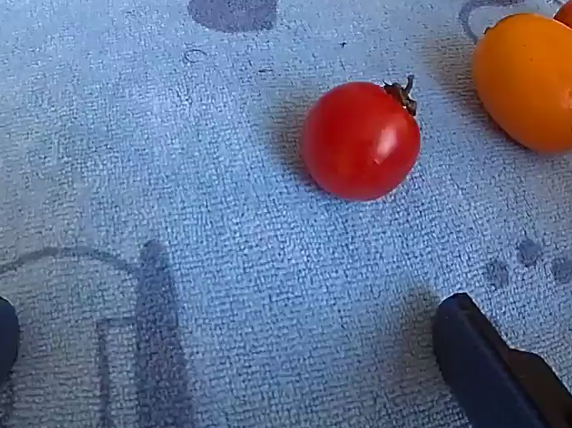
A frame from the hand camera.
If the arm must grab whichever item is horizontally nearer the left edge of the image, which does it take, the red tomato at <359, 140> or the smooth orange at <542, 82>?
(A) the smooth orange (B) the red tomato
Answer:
B
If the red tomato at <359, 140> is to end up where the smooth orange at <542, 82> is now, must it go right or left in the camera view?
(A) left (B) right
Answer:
B
